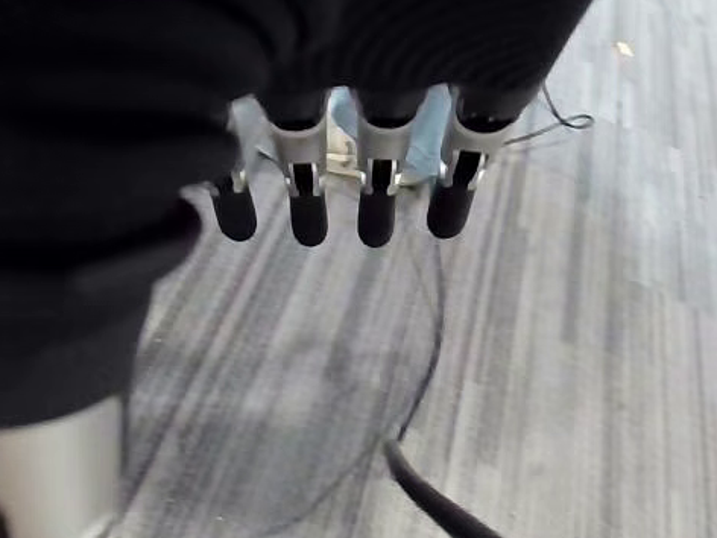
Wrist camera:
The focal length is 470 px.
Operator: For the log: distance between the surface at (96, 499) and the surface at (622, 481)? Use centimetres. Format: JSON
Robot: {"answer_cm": 71.7}
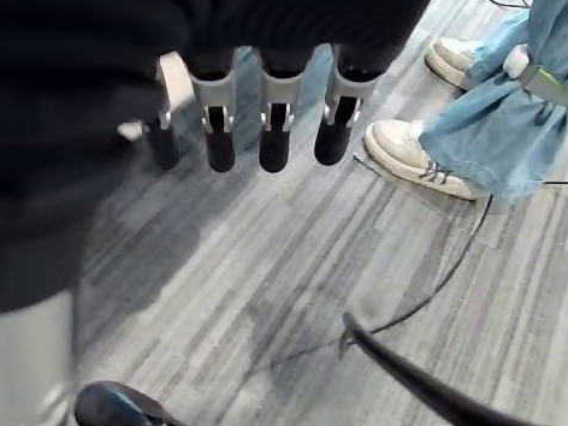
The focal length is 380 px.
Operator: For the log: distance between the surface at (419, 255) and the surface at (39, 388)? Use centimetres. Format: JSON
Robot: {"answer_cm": 69.8}
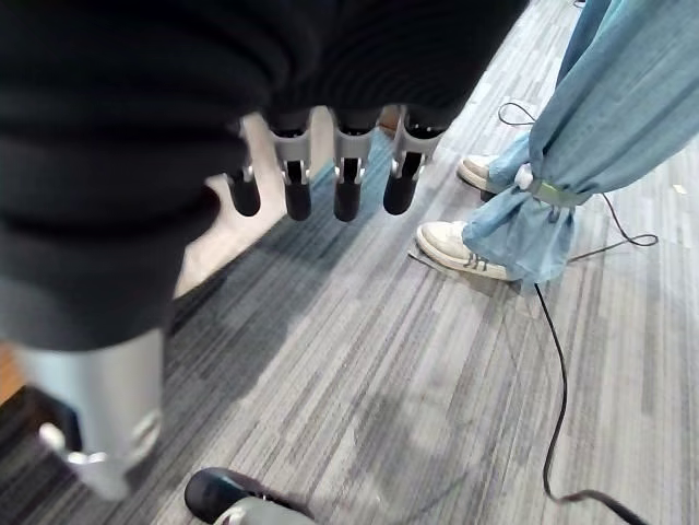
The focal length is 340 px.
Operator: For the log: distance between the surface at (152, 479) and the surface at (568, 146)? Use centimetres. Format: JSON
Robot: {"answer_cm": 85.2}
